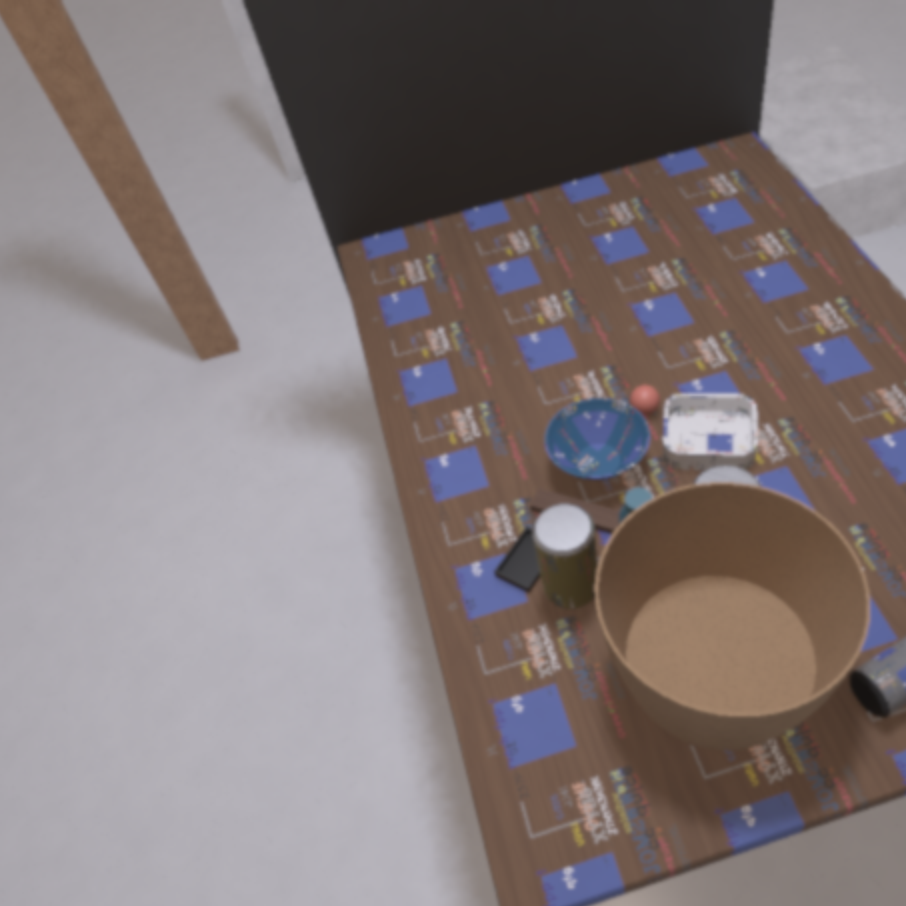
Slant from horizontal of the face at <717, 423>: 0 deg
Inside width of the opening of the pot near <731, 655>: 25 cm
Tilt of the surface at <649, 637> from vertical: 90 deg
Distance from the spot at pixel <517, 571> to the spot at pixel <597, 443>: 21 cm
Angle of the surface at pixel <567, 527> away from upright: 90 deg
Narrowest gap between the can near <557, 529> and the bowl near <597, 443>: 9 cm
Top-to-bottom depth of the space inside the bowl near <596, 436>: 5 cm
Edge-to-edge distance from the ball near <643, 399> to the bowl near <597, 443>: 3 cm
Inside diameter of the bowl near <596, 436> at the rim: 13 cm
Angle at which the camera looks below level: 49 deg
